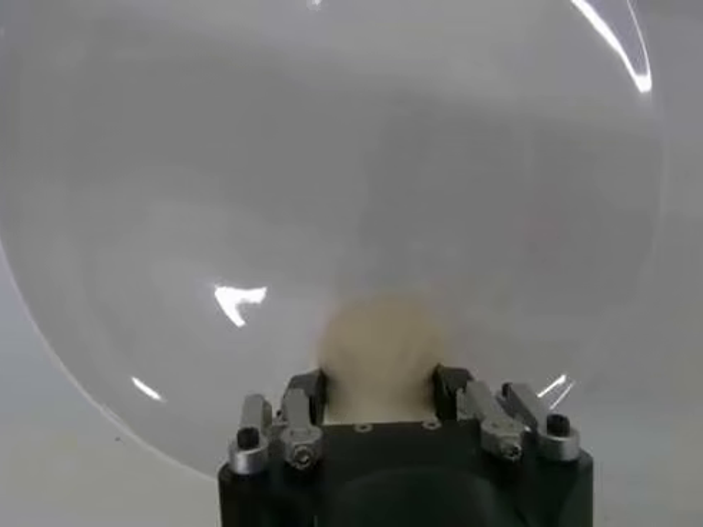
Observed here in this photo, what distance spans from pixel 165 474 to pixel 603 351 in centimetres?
24.3

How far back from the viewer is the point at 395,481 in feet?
0.430

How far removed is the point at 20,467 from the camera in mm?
235

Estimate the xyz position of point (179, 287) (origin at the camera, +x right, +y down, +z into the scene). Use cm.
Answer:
(-8.5, 1.2, 23.4)

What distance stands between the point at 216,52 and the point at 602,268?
22.4 centimetres

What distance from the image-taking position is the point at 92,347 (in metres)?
0.231

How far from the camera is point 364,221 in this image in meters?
0.240

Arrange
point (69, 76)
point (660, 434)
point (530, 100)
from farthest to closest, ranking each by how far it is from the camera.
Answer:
point (660, 434) > point (530, 100) > point (69, 76)

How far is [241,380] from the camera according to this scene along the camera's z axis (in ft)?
0.783

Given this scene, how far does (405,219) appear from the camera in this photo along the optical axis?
0.793 ft

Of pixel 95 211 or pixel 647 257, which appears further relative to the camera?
pixel 647 257

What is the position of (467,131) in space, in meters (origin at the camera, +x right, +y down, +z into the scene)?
(0.059, -0.067, 0.239)

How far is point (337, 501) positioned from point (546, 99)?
211mm

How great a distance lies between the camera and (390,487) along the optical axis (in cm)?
13.0

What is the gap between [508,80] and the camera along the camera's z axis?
0.236 metres

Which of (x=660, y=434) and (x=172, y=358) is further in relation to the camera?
(x=660, y=434)

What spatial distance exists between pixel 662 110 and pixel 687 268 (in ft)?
0.287
